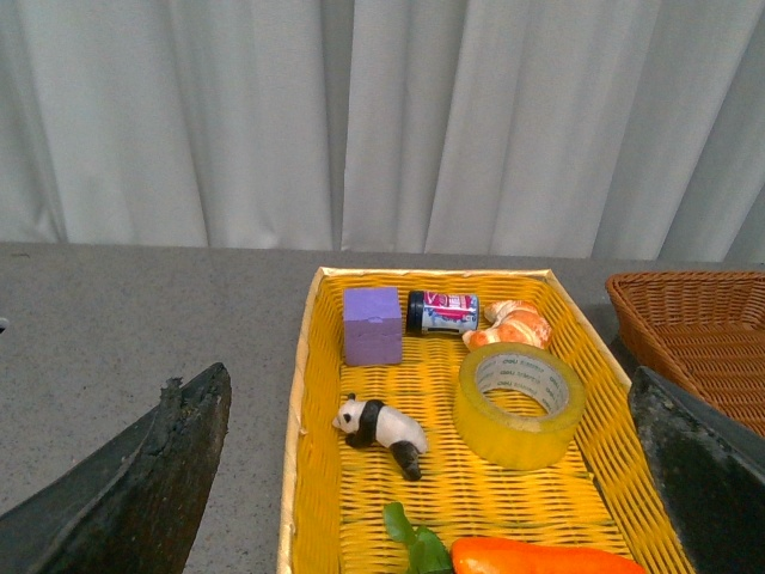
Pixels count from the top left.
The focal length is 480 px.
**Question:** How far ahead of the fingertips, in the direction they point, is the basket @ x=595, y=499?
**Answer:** 16.9 centimeters

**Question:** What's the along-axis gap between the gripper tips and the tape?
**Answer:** 19.4 centimeters

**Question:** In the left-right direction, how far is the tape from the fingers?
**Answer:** Right by 9.7 centimeters

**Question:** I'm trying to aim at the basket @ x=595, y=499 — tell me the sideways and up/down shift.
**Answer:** Right by 16.3 centimeters, down by 26.8 centimeters

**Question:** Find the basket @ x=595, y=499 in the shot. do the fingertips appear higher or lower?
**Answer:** Higher

